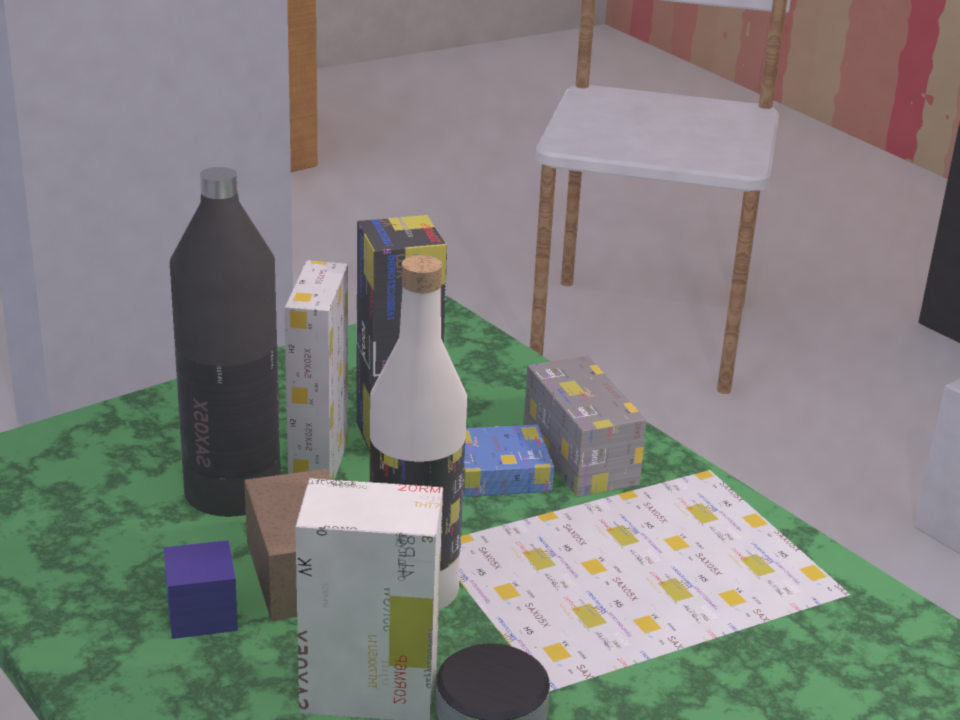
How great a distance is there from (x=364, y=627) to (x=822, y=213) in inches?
115.24

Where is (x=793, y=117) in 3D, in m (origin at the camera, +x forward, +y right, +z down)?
(4.424, 0.911, -0.705)

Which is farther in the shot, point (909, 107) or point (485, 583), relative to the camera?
point (909, 107)

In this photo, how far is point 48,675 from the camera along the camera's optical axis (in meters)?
1.169

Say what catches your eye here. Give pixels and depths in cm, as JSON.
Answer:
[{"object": "box", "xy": [317, 368], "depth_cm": 133.5}]

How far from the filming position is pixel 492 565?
1.314 m

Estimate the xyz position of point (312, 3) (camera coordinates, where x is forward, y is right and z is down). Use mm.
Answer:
(3729, -410, -873)

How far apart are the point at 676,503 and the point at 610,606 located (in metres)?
0.172

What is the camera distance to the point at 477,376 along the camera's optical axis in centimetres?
160.0

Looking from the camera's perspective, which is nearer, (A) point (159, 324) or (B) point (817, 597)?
(B) point (817, 597)

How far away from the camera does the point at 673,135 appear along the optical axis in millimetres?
2949

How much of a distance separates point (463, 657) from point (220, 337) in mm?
340

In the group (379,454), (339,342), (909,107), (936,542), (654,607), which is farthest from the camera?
(909,107)

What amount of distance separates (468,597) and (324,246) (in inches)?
91.39

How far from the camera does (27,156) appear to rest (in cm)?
241.9

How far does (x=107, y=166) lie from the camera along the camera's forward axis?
2.515 m

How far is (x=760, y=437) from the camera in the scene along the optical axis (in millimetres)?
2866

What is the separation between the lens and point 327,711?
114.1cm
